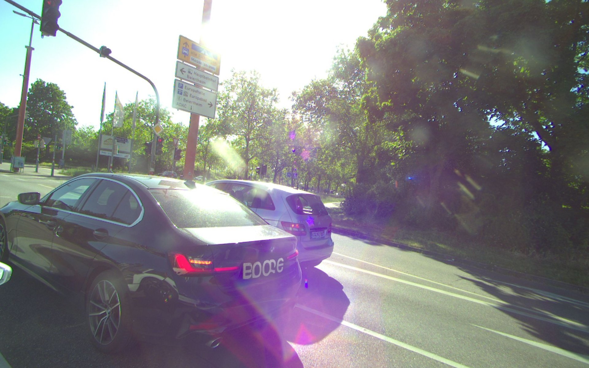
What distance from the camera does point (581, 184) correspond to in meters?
15.0

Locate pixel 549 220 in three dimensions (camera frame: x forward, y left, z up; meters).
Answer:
(10.99, -9.23, -1.00)

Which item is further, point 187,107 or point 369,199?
point 369,199

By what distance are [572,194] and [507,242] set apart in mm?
5957

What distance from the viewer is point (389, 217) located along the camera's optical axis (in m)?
15.4

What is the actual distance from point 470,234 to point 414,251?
2979 mm

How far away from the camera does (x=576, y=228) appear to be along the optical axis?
10681 mm

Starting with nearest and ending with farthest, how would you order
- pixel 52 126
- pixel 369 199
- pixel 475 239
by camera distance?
1. pixel 475 239
2. pixel 369 199
3. pixel 52 126

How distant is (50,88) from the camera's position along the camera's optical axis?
54.8 meters

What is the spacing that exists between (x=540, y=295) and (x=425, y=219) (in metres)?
7.17

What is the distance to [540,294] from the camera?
22.6 feet

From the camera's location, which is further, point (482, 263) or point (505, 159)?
point (505, 159)

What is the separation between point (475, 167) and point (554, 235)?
5879 millimetres

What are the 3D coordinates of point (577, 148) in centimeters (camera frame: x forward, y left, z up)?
(920, -856, 127)

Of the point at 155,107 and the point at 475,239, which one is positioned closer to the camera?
the point at 475,239

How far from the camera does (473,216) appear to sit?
12.7m

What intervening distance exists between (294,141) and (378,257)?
24.6m

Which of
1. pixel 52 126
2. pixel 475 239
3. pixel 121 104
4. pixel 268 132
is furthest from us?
pixel 52 126

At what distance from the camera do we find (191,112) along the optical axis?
12995 mm

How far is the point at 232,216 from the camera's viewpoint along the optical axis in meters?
3.27

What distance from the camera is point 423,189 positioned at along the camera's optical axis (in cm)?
1619

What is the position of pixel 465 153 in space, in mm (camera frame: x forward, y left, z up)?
(11738, -6571, 1437)

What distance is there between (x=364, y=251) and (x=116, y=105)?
123 ft
